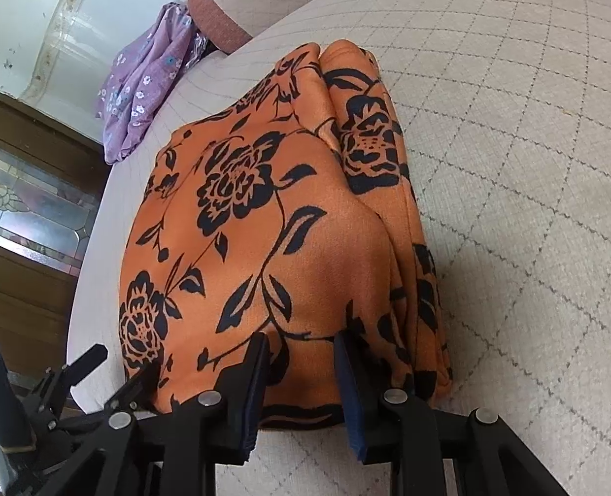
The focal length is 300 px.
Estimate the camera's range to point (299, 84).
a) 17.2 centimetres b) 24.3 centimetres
a) 17.2 centimetres
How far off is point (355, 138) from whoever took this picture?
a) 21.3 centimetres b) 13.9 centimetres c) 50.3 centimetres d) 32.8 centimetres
b) 13.9 centimetres
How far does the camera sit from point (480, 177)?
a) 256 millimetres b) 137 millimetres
b) 137 millimetres
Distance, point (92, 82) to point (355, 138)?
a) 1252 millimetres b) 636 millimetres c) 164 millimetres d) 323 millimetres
a) 1252 millimetres
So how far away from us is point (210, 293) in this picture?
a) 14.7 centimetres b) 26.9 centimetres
a) 14.7 centimetres
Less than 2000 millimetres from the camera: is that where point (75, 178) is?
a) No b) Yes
b) Yes
